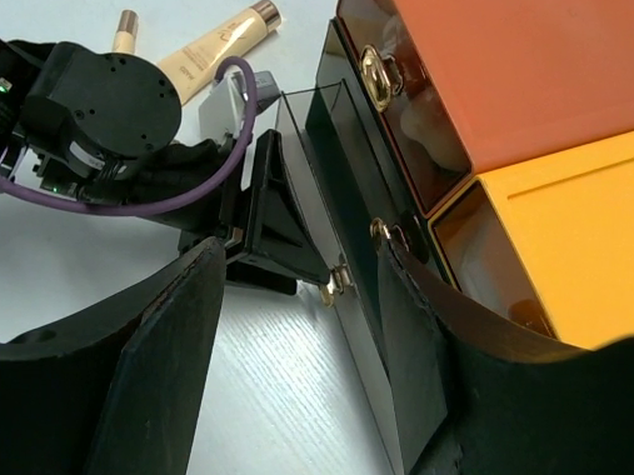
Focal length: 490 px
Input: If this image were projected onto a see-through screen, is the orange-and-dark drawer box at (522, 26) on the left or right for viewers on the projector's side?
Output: Right.
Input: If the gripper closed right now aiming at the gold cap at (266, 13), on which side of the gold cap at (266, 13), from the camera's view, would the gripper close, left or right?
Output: Right.
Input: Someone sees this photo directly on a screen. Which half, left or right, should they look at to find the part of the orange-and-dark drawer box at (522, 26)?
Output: Right.
